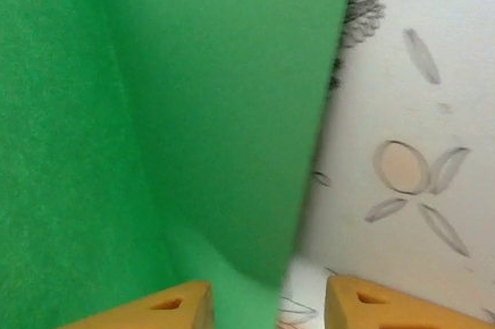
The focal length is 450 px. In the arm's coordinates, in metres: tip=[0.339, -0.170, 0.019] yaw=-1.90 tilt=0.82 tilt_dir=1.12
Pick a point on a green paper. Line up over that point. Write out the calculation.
Green paper: pixel (39, 124)
Where the gripper would land: (308, 275)
Error right in the image ≈ -0.040 m
Error up in the image ≈ 0.037 m
Image right, in the arm's axes = (cos(yaw), sin(yaw)) = (cos(-1.90), sin(-1.90)) = (-0.323, -0.946)
Image up, in the arm's axes = (-sin(yaw), cos(yaw)) = (0.946, -0.323)
Move = error right * image right + error up * image up = -0.040 * (-0.323, -0.946) + 0.037 * (0.946, -0.323) = (0.048, 0.026) m
Goal = tip + move = (0.339, -0.170) + (0.048, 0.026) = (0.387, -0.144) m
Length of the move = sqrt(0.048^2 + 0.026^2) = 0.055 m
Lined up to begin with (within 0.02 m)? 0.055 >= 0.02, so no
